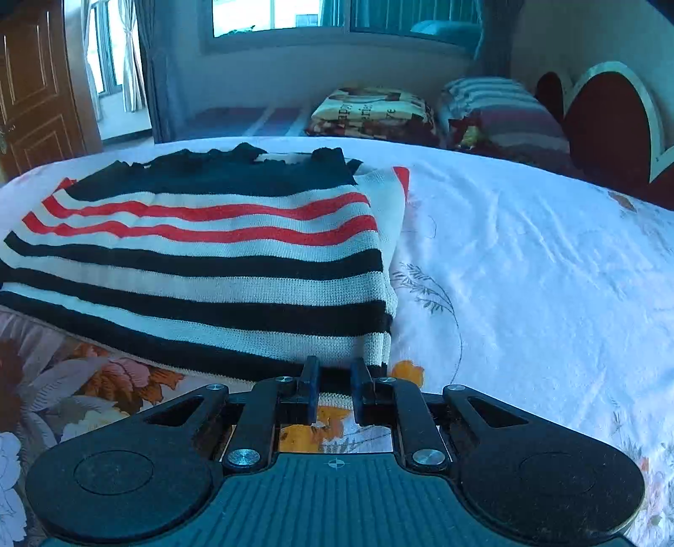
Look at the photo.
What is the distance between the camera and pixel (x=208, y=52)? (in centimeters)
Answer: about 129.3 centimeters
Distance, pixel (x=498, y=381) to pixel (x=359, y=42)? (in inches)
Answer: about 70.0 inches
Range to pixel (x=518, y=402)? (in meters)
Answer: about 0.146 meters
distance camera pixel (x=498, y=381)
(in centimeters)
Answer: about 15.6 centimeters
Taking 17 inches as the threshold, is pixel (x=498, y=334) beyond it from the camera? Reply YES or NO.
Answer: NO
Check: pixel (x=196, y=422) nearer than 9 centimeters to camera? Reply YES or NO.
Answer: YES
